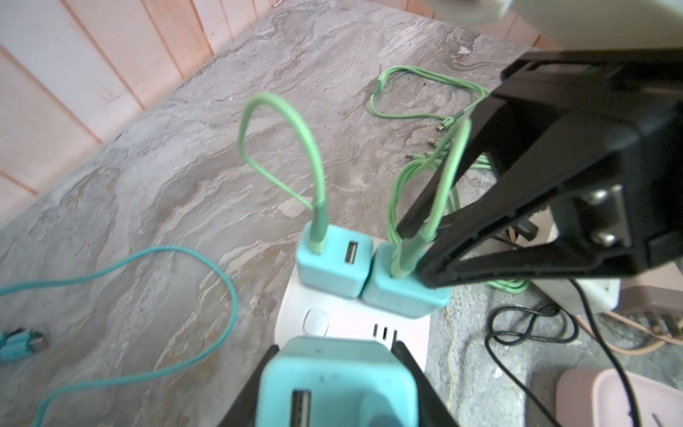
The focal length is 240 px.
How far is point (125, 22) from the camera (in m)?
0.267
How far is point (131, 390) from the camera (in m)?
0.160
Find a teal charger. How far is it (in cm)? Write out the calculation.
Location: (333, 383)
Opposite edges: (260, 381), (414, 381)
Size in the image = 414 - 260 = 154 px
Actual size: about 3.9 cm
Distance = focal length * actual size / size in the image = 240 * 3.9 / 154 = 6.1 cm
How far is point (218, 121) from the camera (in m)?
0.281
